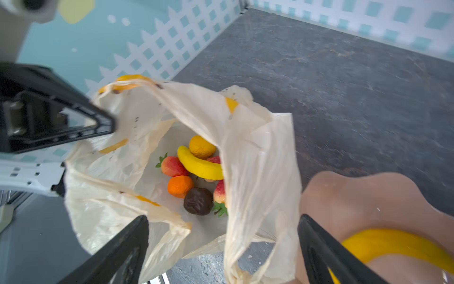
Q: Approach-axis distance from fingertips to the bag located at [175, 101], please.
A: Roughly 8.3 cm ahead of the tips.
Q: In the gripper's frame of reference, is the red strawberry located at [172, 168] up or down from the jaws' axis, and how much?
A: Go 15.1 cm down.
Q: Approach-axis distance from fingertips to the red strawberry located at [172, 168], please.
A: Roughly 25.0 cm ahead of the tips.
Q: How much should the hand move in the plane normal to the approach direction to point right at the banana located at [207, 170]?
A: Move the gripper 3.0 cm left and 12.0 cm down.
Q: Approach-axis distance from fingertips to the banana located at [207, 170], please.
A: Roughly 20.3 cm ahead of the tips.
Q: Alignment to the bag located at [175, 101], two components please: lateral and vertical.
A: Correction is 4.2 cm left and 4.8 cm up.
